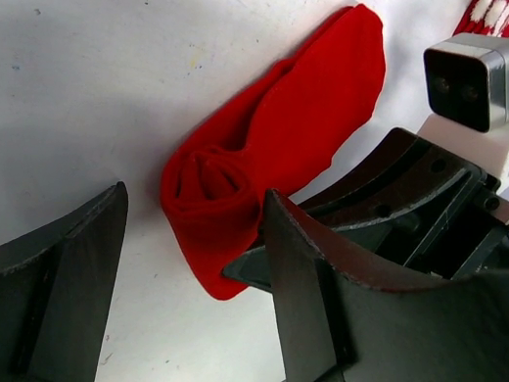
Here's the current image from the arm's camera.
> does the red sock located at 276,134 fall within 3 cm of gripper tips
No
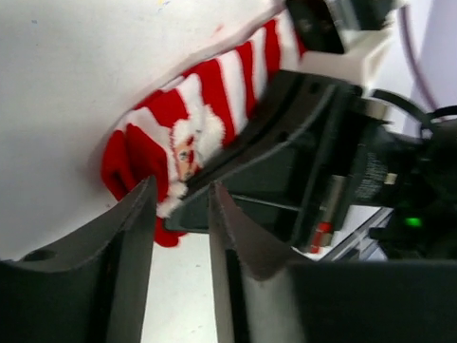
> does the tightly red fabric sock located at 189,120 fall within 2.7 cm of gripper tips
No
